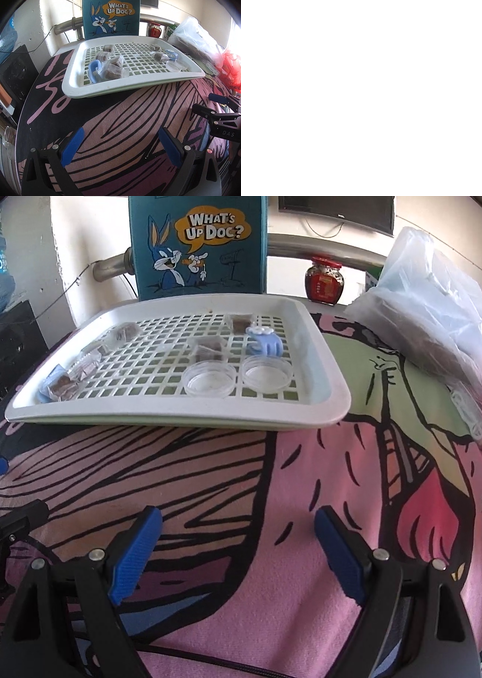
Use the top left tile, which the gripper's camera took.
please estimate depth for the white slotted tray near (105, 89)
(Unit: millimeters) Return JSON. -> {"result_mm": 110}
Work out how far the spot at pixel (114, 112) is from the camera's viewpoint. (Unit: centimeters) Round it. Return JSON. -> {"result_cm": 13}
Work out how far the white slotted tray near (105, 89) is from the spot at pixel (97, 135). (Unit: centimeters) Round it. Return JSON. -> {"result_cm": 6}
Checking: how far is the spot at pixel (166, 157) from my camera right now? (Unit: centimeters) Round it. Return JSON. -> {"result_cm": 9}
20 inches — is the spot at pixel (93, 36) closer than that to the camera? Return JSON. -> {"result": true}
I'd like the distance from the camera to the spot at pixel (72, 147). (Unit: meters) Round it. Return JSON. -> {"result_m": 0.08}
